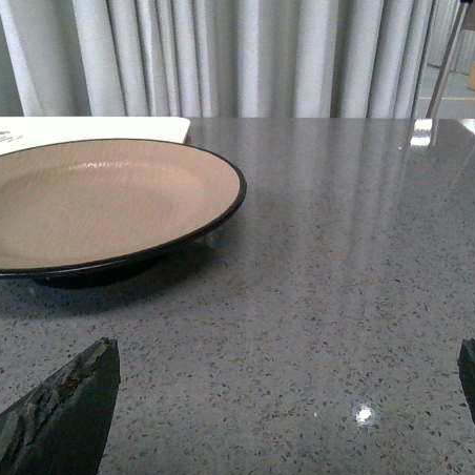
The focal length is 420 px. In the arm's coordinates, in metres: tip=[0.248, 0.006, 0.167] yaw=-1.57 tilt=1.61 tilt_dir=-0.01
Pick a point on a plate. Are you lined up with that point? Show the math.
Plate: pixel (88, 205)
Spot straight below the gripper: below the picture
Offset right in the picture ≈ -0.135 m
Offset up in the picture ≈ 0.237 m
Picture right, in the arm's axes = (cos(yaw), sin(yaw)) = (cos(-1.57), sin(-1.57)) = (0.001, -1.000)
Picture up, in the arm's axes = (-sin(yaw), cos(yaw)) = (1.000, 0.001)
Move = offset right * picture right + offset up * picture up = -0.135 * (0.001, -1.000) + 0.237 * (1.000, 0.001) = (0.237, 0.135) m
New position = tip + move = (0.248, 0.006) + (0.237, 0.135) = (0.485, 0.141) m
Length of the move = sqrt(0.237^2 + 0.135^2) = 0.273 m
Lined up (within 0.02 m)? 0.273 >= 0.02, so no
